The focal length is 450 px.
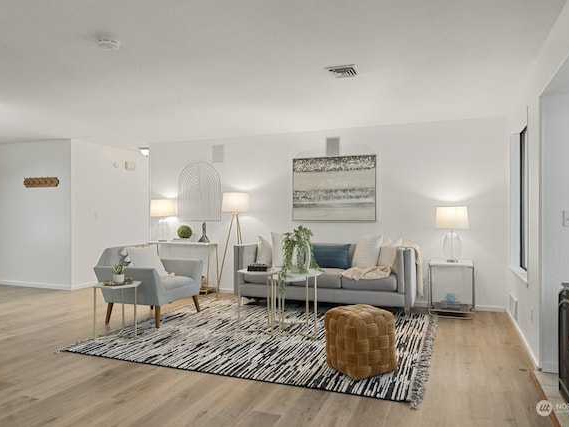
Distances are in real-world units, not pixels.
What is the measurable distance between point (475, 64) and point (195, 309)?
4119mm

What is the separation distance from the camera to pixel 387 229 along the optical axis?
5965mm

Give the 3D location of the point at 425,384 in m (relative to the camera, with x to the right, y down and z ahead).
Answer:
(0.99, 1.20, 3.10)

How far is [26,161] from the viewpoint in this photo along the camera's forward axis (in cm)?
757

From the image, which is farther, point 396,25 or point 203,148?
point 203,148

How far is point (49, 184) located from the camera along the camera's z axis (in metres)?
7.32

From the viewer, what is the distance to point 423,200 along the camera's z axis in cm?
579

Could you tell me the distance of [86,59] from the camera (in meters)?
3.53

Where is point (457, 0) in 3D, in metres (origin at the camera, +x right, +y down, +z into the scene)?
(0.99, -1.22, 2.53)

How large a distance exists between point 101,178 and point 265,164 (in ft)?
10.0

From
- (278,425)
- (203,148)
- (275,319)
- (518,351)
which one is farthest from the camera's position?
(203,148)

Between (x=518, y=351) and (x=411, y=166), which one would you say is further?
(x=411, y=166)

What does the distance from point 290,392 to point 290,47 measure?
2.43 meters

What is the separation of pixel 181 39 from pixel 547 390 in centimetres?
340

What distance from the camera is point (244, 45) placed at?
10.6 feet

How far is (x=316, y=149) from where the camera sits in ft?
20.8

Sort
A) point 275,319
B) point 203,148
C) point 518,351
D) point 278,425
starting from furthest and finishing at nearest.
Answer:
1. point 203,148
2. point 275,319
3. point 518,351
4. point 278,425

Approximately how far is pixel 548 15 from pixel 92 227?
7.01 meters

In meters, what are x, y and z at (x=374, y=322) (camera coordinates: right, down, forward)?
(0.66, 0.80, 3.25)

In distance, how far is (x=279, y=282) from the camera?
170 inches

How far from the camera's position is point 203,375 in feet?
11.0

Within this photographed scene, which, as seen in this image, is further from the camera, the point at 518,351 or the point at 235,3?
the point at 518,351

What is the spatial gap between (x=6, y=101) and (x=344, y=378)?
14.6 feet
